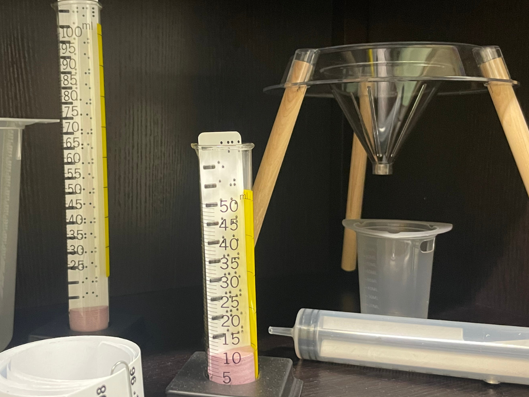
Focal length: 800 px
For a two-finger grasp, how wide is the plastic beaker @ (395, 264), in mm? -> Somewhere near 67 mm.
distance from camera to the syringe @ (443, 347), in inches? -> 18.8 in or so.
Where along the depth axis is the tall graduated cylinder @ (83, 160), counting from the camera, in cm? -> It's roughly 51.4 cm from the lens.
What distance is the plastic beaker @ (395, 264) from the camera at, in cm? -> It's about 55.2 cm away.
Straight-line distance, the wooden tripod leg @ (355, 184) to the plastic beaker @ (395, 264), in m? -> My estimate is 0.120 m.
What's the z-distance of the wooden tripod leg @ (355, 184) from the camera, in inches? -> It's about 25.9 in away.
